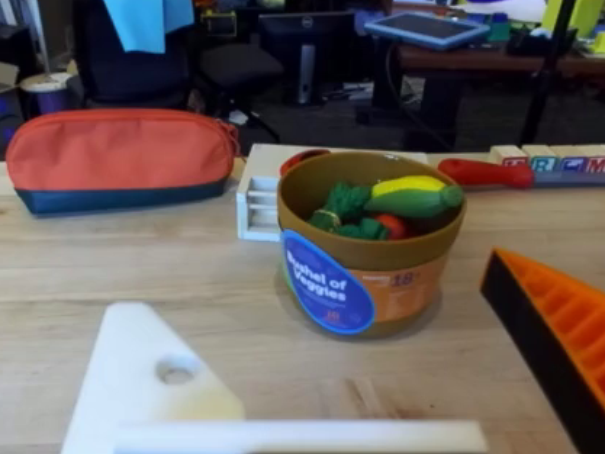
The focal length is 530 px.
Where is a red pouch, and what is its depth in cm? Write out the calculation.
Location: (124, 155)
Edges: (8, 168), (239, 145)
Apparent size = √((239 - 8)² + (168 - 145)²) = 232 px
True size ≈ 24.2 cm
Distance from the camera = focal length × true size / apparent size = 530 × 24.2 / 232 = 55.3 cm
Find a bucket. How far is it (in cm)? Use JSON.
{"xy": [361, 279], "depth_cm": 35.8}
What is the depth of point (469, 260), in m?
0.488
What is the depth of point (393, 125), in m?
2.947
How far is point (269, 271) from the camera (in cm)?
47.7
